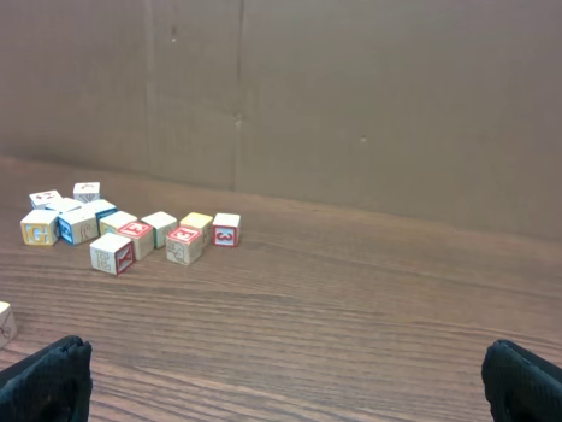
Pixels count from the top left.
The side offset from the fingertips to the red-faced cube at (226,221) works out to 3.5 in to the left.
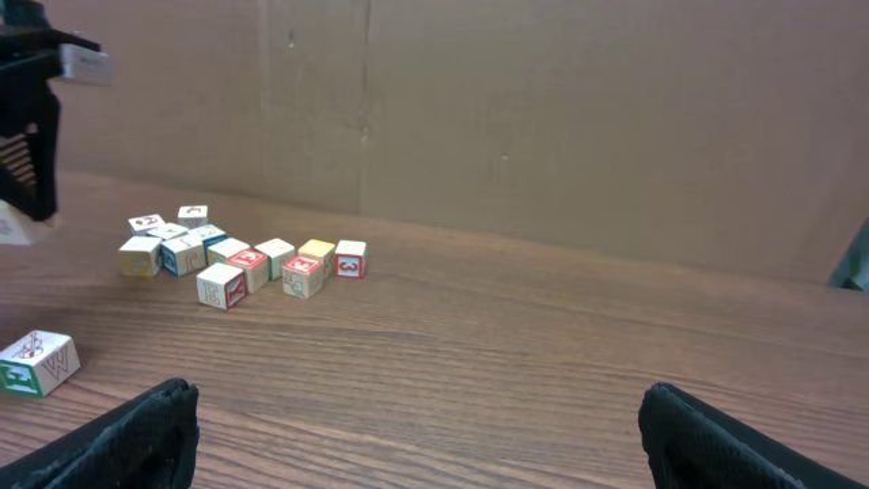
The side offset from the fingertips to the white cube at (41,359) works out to 10.3 in to the left.
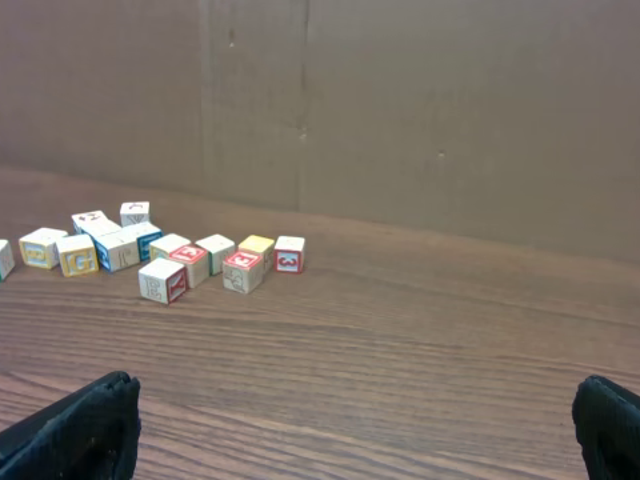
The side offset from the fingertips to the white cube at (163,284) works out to 7.5 in to the left.
